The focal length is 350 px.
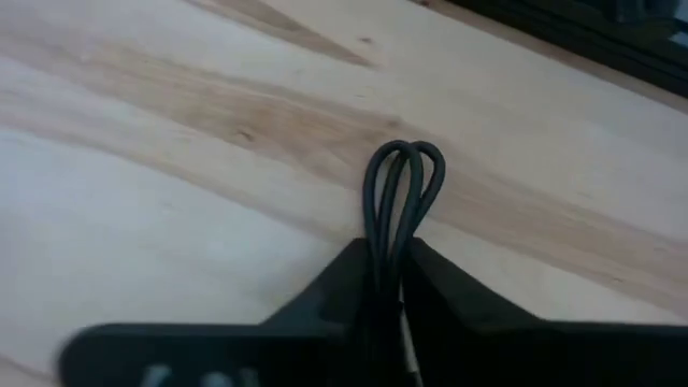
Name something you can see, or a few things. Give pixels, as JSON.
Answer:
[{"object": "dark cable", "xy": [400, 199]}]

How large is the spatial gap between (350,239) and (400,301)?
22 mm

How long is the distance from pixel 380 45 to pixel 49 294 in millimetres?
114

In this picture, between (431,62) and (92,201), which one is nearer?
(92,201)

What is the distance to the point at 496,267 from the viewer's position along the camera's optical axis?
0.10m

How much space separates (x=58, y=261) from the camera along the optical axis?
8.6 centimetres

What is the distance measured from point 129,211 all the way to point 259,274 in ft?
0.12

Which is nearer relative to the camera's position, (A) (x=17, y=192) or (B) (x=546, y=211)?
(A) (x=17, y=192)

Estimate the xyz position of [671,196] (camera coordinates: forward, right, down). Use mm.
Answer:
(120, 113, 0)

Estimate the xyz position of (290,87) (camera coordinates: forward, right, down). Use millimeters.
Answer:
(106, -18, -33)

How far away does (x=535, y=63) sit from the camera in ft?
0.40

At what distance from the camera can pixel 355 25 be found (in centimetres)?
11.5

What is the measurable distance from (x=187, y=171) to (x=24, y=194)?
0.04m

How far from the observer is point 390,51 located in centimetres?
11.3

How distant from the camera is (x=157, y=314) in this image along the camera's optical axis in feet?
0.28

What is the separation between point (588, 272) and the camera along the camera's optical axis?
0.354 feet

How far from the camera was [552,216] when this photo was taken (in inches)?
4.28
